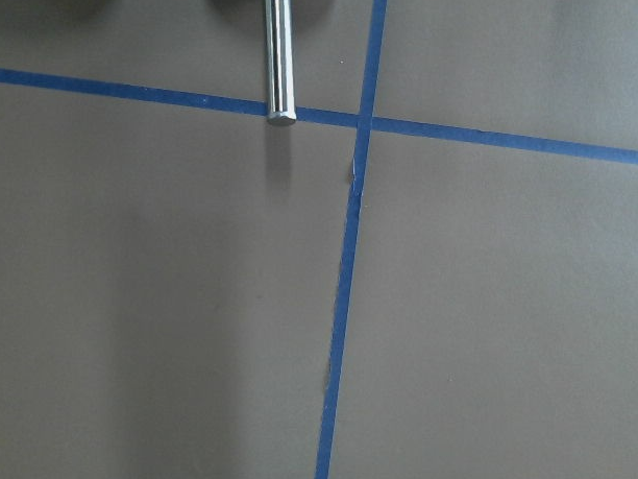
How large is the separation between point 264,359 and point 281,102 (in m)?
0.19

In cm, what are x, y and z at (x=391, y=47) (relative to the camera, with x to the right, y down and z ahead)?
(5.4, -14.3, 35.7)

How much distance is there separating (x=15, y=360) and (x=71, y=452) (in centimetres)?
7.9

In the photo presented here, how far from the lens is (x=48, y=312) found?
1.156ft

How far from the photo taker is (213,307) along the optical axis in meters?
0.36

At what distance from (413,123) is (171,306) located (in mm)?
225

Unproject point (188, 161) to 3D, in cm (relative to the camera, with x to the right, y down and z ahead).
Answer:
(-9.6, -5.7, 35.3)

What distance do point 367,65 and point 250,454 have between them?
0.995 feet

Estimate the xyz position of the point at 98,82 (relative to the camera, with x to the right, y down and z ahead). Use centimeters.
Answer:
(-15.9, -11.3, 34.8)

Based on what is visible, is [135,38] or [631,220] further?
[631,220]

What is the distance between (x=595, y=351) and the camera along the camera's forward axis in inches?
14.70

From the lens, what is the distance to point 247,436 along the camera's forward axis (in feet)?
1.19

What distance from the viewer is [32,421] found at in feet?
1.16

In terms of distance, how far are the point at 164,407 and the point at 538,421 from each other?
0.29 m

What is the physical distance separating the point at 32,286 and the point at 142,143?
0.428 ft

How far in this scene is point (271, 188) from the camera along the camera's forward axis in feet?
1.17

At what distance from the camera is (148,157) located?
0.35m

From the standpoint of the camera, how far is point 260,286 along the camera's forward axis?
0.36 metres

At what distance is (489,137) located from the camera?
36.3cm

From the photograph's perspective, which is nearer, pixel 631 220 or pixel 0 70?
pixel 0 70
